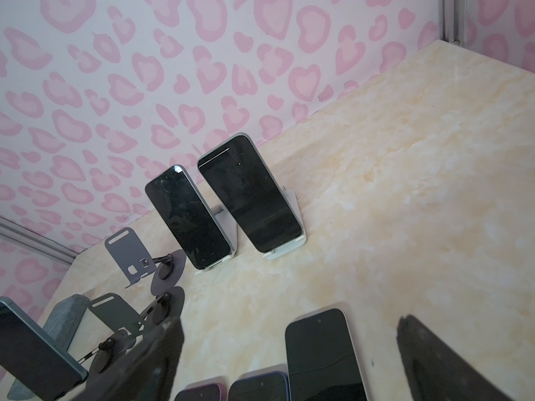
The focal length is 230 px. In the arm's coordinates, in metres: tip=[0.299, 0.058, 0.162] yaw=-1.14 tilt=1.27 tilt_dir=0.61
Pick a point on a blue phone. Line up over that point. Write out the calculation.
Blue phone: pixel (264, 387)
Spot straight below the gripper: (376, 383)
Gap right in the picture ≈ -0.108 m
Gap up in the picture ≈ 0.000 m
Picture right, in the arm's axes = (cos(yaw), sin(yaw)) = (cos(-1.14), sin(-1.14)) = (0.418, -0.909)
Picture up, in the arm's axes = (-sin(yaw), cos(yaw)) = (0.909, 0.418)
Move = gap right × picture right + gap up × picture up = -0.108 × (0.418, -0.909) + 0.000 × (0.909, 0.418) = (-0.045, 0.098) m
Goal = tip + move = (0.299, 0.058) + (-0.045, 0.098) = (0.254, 0.156) m
Length of the move = √((-0.045)² + 0.098²) = 0.108 m
Lined up before the move (within 0.02 m)? 0.108 ≥ 0.02, so no
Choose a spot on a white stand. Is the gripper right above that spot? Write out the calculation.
White stand: pixel (288, 247)
Spot straight below the gripper: (376, 383)
Gap right in the picture ≈ -0.079 m
Gap up in the picture ≈ 0.143 m
Picture right, in the arm's axes = (cos(yaw), sin(yaw)) = (cos(-1.14), sin(-1.14)) = (0.418, -0.909)
Picture up, in the arm's axes = (-sin(yaw), cos(yaw)) = (0.909, 0.418)
Move = gap right × picture right + gap up × picture up = -0.079 × (0.418, -0.909) + 0.143 × (0.909, 0.418) = (0.097, 0.132) m
Goal = tip + move = (0.299, 0.058) + (0.097, 0.132) = (0.396, 0.190) m
Length of the move = √(0.097² + 0.132²) = 0.164 m
Lined up (within 0.02 m)? 0.164 ≥ 0.02, so no
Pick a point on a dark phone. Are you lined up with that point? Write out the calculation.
Dark phone: pixel (322, 360)
Spot straight below the gripper: (376, 383)
Gap right in the picture ≈ -0.044 m
Gap up in the picture ≈ 0.017 m
Picture right, in the arm's axes = (cos(yaw), sin(yaw)) = (cos(-1.14), sin(-1.14)) = (0.418, -0.909)
Picture up, in the arm's axes = (-sin(yaw), cos(yaw)) = (0.909, 0.418)
Move = gap right × picture right + gap up × picture up = -0.044 × (0.418, -0.909) + 0.017 × (0.909, 0.418) = (-0.003, 0.047) m
Goal = tip + move = (0.299, 0.058) + (-0.003, 0.047) = (0.296, 0.105) m
Length of the move = √((-0.003)² + 0.047²) = 0.047 m
Lined up (within 0.02 m)? 0.047 ≥ 0.02, so no
